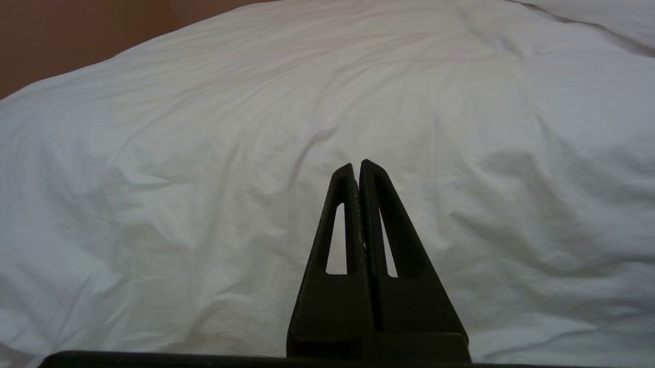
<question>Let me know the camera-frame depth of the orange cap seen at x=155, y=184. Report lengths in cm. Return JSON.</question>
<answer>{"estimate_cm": null}</answer>
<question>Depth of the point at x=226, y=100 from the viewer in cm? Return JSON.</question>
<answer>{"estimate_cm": 51.8}</answer>
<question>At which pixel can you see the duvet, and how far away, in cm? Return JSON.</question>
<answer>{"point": [205, 154], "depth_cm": 46.2}</answer>
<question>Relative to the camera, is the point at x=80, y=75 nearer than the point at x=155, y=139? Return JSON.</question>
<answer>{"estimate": false}</answer>
